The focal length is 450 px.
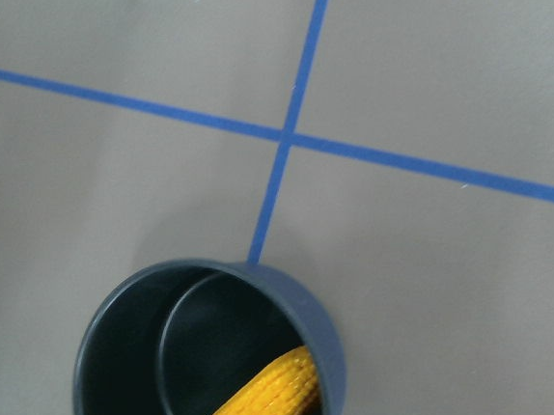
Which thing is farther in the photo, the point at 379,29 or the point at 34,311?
the point at 34,311

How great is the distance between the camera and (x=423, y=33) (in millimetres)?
324

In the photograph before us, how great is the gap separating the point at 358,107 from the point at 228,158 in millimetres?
112

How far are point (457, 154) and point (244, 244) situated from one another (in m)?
0.173

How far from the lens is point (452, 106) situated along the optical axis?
314 mm

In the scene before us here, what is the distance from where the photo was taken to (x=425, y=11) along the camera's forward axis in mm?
325

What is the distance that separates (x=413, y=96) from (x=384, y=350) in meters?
0.185

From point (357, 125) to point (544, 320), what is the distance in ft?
0.601

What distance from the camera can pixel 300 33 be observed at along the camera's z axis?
35.5cm

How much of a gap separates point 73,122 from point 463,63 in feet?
1.125

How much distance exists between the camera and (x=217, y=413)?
1.043 ft

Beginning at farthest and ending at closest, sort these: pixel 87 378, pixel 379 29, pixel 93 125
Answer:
1. pixel 93 125
2. pixel 379 29
3. pixel 87 378

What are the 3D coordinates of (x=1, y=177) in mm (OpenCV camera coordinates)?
(-276, -30, 449)

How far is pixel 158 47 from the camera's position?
0.398 m

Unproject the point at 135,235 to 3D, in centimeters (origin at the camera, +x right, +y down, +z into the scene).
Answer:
(-12.4, 2.4, 39.2)

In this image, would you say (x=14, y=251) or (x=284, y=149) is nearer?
(x=284, y=149)

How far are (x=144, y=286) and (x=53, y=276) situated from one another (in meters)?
0.160

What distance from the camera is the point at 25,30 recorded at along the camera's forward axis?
452mm

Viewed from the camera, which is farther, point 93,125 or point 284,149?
point 93,125

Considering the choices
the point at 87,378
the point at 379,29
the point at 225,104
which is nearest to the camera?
the point at 87,378

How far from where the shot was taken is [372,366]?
319mm

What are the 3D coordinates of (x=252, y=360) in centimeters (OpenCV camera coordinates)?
(-1.9, 12.0, 34.7)

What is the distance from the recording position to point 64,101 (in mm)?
429
